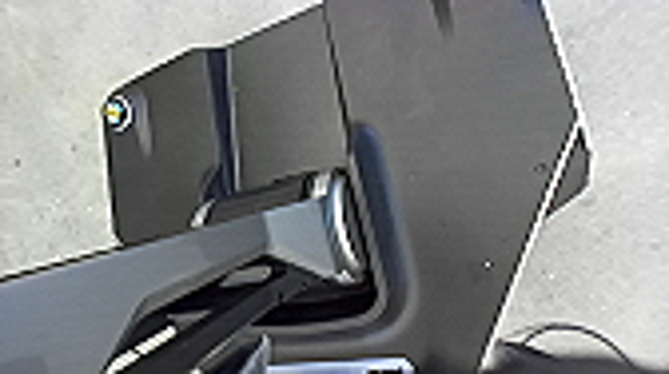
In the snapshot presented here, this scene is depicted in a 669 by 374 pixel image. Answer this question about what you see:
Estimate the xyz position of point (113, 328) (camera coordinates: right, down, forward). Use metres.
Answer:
(-0.092, 0.059, 0.150)

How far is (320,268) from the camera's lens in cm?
31.2

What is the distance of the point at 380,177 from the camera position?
0.39 metres

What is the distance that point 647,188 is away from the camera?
0.57 m

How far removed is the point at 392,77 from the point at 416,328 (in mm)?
276

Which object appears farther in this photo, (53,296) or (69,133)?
(69,133)

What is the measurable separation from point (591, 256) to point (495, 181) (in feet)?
1.22

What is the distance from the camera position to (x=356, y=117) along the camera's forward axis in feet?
1.38

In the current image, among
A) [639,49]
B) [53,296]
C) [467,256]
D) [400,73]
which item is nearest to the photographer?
[53,296]

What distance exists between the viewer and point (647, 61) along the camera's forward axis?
1.826 ft

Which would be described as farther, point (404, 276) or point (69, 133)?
point (69, 133)

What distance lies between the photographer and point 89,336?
5.60 inches

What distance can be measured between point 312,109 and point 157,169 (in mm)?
257

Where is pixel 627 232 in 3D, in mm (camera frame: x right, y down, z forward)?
(474, 74, 579)

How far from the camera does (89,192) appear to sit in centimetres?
97.6

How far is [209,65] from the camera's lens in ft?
1.73

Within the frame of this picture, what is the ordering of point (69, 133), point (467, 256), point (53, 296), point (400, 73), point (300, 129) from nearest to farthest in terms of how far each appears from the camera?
point (53, 296)
point (467, 256)
point (400, 73)
point (300, 129)
point (69, 133)

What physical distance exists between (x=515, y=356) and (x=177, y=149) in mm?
501

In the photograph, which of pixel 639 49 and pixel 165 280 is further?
pixel 639 49

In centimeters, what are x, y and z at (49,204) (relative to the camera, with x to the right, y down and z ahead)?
(-81.5, 5.2, 103.1)

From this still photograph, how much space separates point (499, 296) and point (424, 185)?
133 millimetres

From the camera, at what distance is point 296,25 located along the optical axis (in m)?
0.52

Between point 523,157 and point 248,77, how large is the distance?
0.39 m
